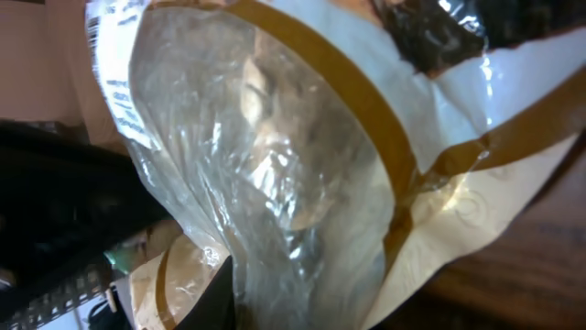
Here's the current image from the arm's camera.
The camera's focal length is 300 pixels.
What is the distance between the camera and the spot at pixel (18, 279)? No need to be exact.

~103 millimeters.

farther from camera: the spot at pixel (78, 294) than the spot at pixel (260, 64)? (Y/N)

Y.

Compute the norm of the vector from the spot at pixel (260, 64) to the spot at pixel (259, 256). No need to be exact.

~63 millimeters.

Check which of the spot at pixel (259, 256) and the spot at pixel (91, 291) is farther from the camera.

The spot at pixel (91, 291).

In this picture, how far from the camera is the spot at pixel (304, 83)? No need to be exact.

~90 millimeters.

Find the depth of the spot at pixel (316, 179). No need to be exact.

~90 millimeters.

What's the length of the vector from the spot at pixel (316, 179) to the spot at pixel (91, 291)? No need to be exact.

~683 millimeters.

